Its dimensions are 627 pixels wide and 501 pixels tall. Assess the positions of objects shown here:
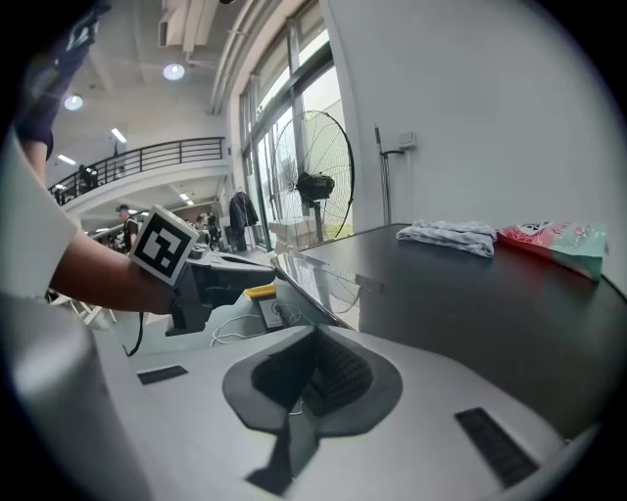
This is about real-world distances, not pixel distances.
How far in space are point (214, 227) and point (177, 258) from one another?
5162 millimetres

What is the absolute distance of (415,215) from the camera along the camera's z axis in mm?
663

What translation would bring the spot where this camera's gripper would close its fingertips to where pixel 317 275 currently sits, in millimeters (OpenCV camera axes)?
(9, -26, 64)

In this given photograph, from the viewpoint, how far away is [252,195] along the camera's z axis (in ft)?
11.552

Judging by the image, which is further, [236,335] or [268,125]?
[268,125]

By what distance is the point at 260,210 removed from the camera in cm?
326.9

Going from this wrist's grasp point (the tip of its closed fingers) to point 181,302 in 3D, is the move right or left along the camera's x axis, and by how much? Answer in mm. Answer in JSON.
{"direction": "left", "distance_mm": 163}

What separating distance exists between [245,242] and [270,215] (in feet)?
5.526

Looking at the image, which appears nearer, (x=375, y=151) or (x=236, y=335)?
(x=375, y=151)

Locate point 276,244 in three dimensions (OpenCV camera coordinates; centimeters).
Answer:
(-44.9, -9.3, 166.3)

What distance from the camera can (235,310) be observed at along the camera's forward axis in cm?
157.3

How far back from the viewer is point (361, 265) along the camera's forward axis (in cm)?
18.5

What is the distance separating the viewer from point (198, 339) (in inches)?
46.01

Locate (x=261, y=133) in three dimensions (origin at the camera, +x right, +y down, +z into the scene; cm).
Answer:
(-107.2, -232.3, 234.1)

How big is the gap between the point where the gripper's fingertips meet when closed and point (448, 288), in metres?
0.144

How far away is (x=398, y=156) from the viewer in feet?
2.094

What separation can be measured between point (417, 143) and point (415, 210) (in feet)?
1.125

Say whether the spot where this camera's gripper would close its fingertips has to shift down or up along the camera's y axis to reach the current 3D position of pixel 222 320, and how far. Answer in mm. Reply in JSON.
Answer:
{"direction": "down", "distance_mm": 717}

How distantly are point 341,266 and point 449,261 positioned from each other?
0.498 feet

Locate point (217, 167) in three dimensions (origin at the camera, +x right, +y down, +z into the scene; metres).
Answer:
(-3.097, -2.676, 3.811)

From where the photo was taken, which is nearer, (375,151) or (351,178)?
(375,151)

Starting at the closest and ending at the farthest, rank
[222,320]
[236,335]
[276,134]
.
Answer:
1. [236,335]
2. [222,320]
3. [276,134]

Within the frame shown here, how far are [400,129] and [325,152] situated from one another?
38.31 inches

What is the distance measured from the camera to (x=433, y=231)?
24.3cm

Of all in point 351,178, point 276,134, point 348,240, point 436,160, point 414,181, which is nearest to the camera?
point 348,240

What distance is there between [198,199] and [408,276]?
5.910m

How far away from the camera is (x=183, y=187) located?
3633 millimetres
